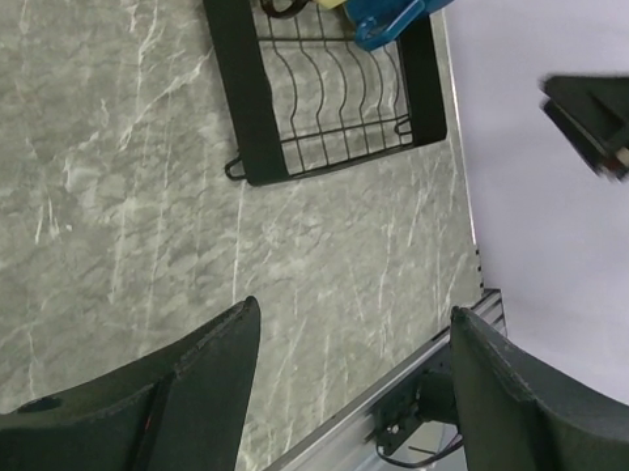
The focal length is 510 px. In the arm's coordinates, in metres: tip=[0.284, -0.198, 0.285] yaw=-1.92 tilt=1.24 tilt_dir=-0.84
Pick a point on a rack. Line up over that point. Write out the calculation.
Rack: at (253, 107)
Going straight down, the gripper lands at: (9, 306)
Offset right in the image ≈ 0.132 m
Offset up in the image ≈ 0.155 m
Image right, in the arm's axes = (cos(yaw), sin(yaw)) = (cos(-1.92), sin(-1.92)) = (-0.342, -0.940)
Image up, in the arm's axes = (-sin(yaw), cos(yaw)) = (0.940, -0.342)
Move = offset right × image right + offset up × image up = 0.132 × (-0.342, -0.940) + 0.155 × (0.940, -0.342) = (0.101, -0.177) m
Target = tip + move = (0.284, -0.198) + (0.101, -0.177) = (0.385, -0.375) m
Length of the move = √(0.101² + (-0.177)²) = 0.204 m
Already lined up (within 0.02 m)? 0.204 ≥ 0.02, so no
